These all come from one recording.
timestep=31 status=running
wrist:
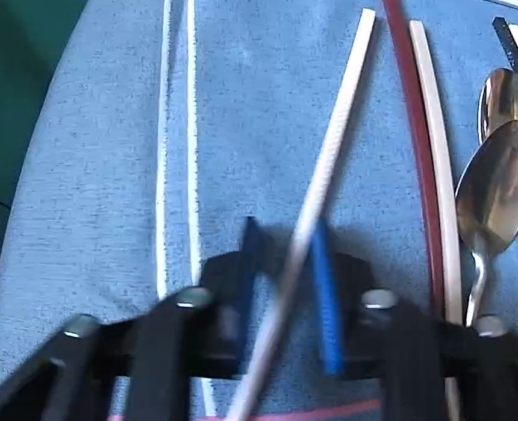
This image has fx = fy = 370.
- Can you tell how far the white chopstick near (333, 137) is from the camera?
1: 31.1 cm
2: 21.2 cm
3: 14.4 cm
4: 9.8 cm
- 3
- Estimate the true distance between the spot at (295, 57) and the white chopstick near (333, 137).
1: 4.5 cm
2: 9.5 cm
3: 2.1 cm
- 1
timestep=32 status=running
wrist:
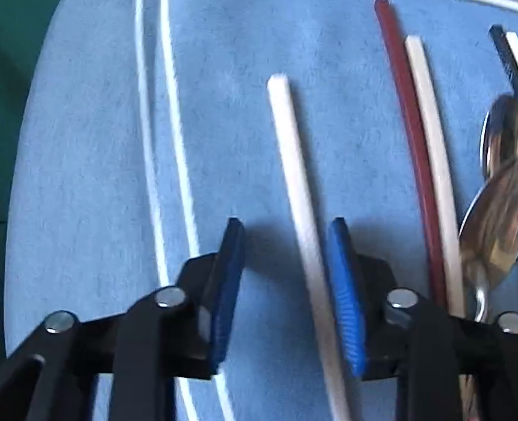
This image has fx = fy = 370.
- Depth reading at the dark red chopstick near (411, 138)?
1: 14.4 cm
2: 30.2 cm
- 1
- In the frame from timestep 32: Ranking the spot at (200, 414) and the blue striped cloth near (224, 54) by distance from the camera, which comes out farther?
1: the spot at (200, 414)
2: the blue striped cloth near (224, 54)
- 2
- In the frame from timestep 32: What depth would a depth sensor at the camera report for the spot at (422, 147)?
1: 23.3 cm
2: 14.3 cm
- 2
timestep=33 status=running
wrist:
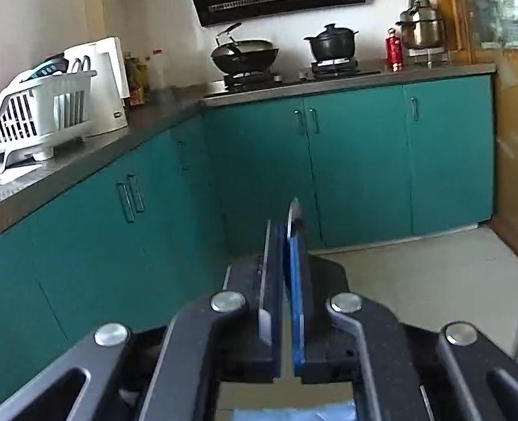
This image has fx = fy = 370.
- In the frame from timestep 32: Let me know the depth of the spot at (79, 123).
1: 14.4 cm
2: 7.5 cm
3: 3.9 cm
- 1
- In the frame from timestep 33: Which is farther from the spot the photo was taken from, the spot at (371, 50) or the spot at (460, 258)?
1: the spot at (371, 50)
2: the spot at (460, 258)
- 1
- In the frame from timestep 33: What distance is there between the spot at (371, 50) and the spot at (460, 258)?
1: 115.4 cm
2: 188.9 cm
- 1
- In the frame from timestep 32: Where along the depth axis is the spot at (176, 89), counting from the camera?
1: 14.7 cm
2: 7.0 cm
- 1
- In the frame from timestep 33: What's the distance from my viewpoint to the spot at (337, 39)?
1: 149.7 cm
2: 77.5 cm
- 1
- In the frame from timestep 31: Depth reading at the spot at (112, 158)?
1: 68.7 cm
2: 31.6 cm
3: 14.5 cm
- 3
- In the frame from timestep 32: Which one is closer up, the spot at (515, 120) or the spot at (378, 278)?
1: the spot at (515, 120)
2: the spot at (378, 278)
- 2
